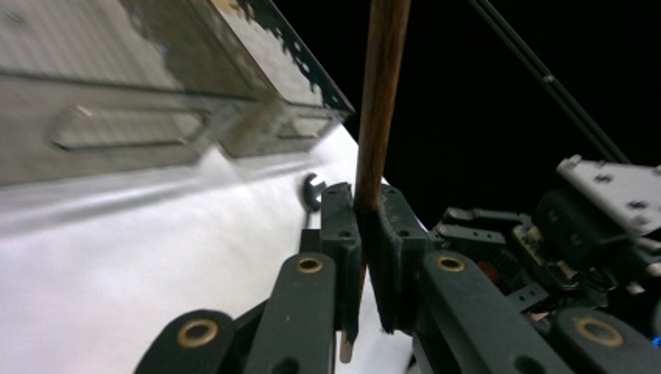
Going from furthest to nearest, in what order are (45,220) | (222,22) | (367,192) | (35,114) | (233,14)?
(233,14)
(222,22)
(45,220)
(35,114)
(367,192)

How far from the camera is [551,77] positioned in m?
0.954

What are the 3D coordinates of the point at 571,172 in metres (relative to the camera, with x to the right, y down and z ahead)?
(0.153, -0.010, 0.212)

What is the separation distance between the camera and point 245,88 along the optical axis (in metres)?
0.239

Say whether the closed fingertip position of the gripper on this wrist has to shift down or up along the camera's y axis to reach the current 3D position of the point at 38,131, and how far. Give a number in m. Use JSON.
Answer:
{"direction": "up", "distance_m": 0.031}

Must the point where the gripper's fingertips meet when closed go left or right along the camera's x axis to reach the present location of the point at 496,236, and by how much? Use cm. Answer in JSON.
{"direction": "right", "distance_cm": 10.4}

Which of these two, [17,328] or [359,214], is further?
[17,328]

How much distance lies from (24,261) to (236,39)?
0.671 feet

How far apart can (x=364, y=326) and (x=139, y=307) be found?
186 mm

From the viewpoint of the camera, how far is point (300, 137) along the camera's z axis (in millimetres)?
353

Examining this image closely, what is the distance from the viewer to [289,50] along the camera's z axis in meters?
0.421

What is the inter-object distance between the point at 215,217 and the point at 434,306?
0.699 ft

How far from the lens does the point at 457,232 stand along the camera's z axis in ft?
0.742

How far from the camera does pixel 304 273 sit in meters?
0.067

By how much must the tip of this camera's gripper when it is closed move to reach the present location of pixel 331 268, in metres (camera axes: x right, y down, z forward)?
(-0.009, 0.009, -0.045)

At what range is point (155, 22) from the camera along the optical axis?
279mm

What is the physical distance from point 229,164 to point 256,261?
0.309 feet

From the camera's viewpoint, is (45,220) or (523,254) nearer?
(45,220)

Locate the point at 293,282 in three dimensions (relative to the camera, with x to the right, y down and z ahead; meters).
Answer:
(-0.007, 0.018, 0.064)

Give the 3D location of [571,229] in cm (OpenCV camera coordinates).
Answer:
(14.7, 2.6, 20.4)

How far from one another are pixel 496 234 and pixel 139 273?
225 mm

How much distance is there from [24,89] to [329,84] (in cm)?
31.6

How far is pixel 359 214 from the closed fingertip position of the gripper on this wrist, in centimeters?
1.8

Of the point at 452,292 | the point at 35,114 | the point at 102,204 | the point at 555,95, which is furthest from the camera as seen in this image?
the point at 555,95

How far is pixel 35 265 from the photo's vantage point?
15.3 cm

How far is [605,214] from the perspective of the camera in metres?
0.194
